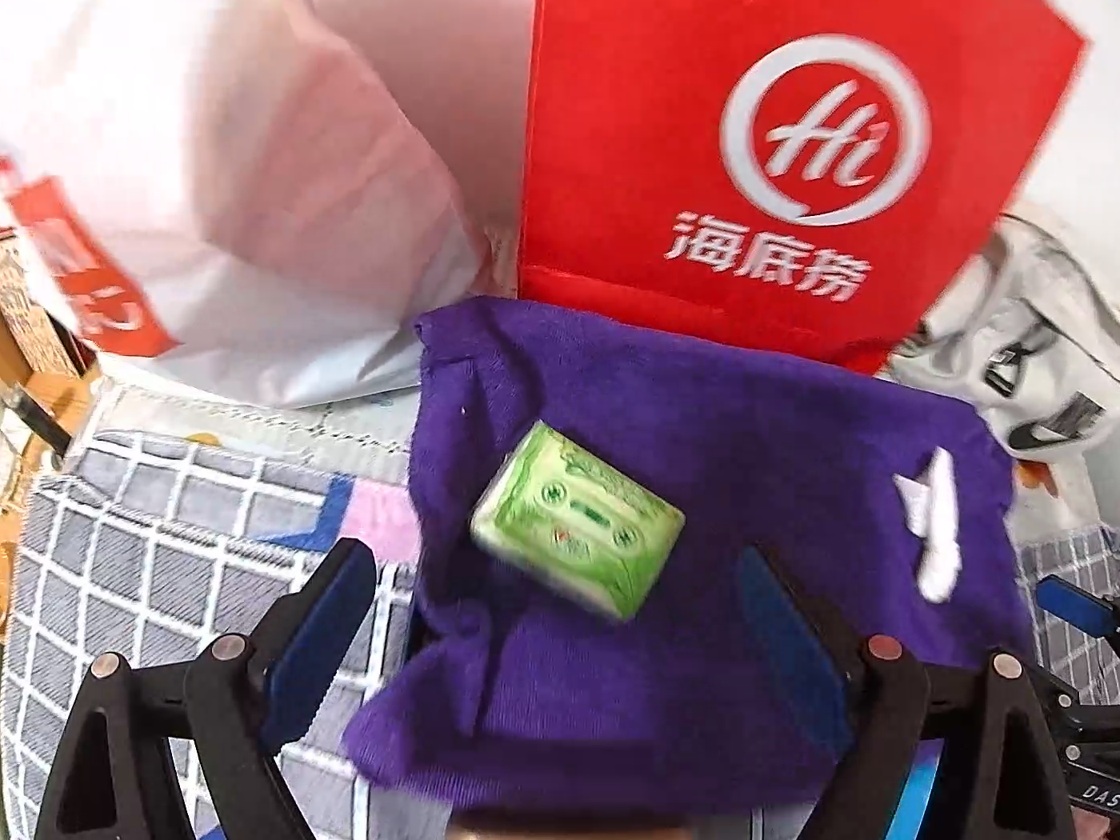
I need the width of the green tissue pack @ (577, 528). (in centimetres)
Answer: Approximately 5.4 centimetres
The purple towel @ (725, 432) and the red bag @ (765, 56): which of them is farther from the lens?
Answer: The purple towel
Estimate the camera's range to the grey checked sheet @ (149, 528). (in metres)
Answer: Approximately 0.178 metres
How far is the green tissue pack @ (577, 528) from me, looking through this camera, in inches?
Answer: Approximately 7.2 inches
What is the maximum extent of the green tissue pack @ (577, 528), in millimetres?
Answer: Approximately 76 millimetres
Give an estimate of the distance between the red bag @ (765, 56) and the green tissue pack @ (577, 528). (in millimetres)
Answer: Approximately 185 millimetres
